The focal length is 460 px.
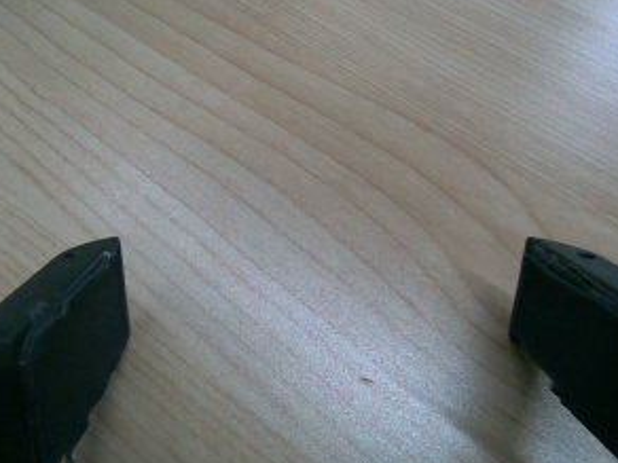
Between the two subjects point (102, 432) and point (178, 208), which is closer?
point (102, 432)

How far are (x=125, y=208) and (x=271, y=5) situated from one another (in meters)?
0.09

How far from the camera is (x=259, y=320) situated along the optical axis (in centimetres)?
10.3

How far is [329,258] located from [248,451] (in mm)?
46

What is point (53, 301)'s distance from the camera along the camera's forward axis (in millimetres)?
63

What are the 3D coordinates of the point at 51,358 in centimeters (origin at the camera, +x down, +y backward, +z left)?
(1.7, -6.0, 3.5)

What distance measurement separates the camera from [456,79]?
0.461 feet

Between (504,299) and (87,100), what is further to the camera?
(87,100)

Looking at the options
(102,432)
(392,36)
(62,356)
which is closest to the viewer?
(62,356)

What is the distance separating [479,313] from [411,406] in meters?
0.03

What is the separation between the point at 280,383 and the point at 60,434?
45mm

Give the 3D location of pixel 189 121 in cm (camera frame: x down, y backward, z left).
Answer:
(-3.1, -12.8, 3.4)

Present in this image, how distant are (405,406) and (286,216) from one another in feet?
0.17

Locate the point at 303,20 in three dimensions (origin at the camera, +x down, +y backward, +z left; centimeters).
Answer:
(-6.9, -15.1, 0.2)

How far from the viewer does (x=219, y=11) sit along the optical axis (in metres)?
0.15

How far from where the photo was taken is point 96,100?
131mm

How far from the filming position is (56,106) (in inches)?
5.09

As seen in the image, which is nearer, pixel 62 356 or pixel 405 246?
pixel 62 356

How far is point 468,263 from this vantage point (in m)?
0.11

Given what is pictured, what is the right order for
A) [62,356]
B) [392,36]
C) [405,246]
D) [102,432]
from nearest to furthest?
[62,356] < [102,432] < [405,246] < [392,36]

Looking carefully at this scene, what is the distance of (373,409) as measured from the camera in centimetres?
9.5

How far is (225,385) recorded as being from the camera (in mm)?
96

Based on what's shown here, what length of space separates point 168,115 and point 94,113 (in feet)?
0.07
